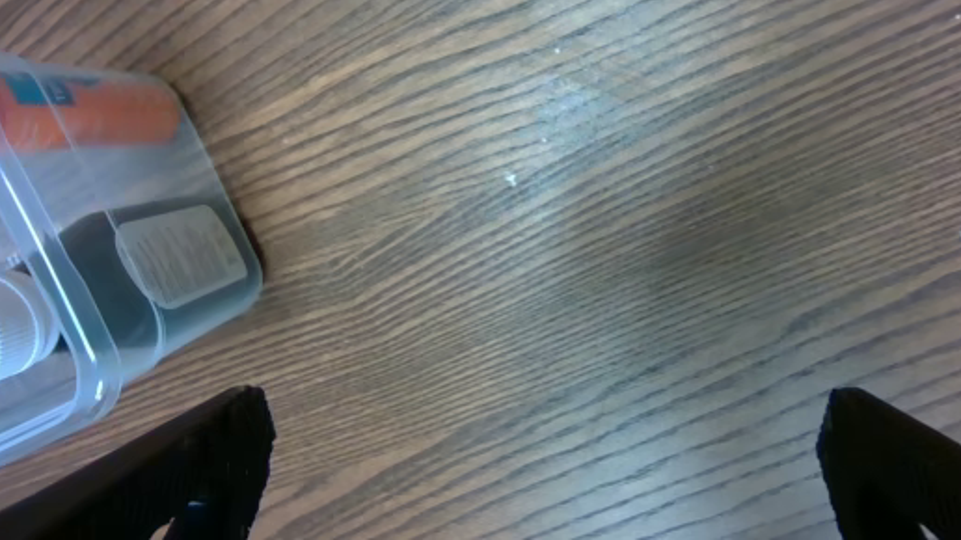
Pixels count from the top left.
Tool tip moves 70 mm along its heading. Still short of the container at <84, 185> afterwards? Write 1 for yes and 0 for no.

1

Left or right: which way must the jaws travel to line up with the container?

left

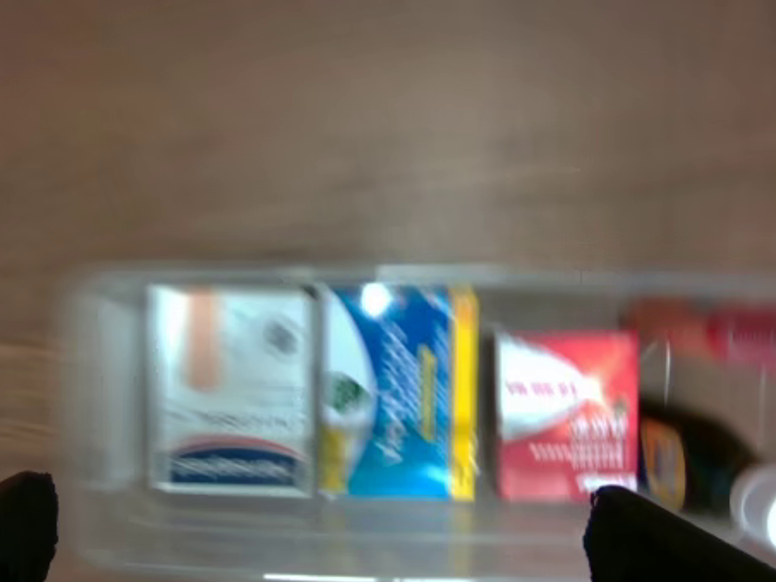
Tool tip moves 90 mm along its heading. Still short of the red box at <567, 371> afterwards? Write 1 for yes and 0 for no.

1

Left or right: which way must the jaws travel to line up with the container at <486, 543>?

right

